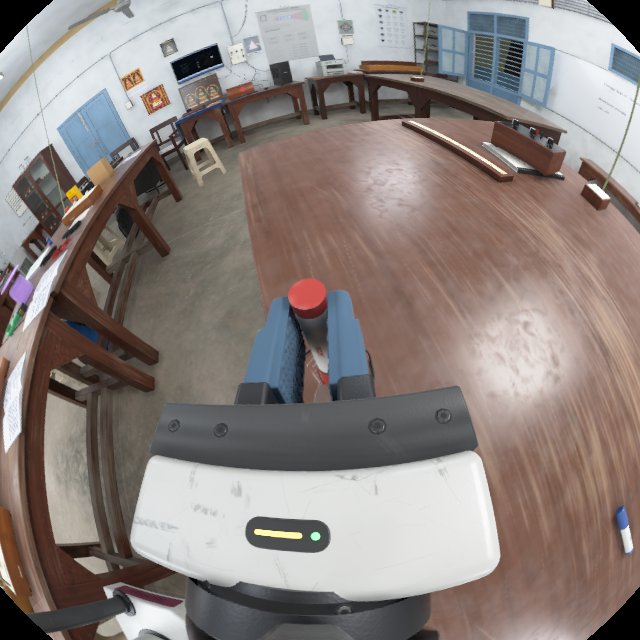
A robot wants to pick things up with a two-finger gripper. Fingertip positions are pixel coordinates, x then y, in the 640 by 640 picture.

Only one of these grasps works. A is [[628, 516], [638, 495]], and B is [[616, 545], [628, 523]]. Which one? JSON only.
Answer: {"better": "B", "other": "misses"}

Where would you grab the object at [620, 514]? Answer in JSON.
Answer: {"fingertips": [[615, 542], [629, 522]]}

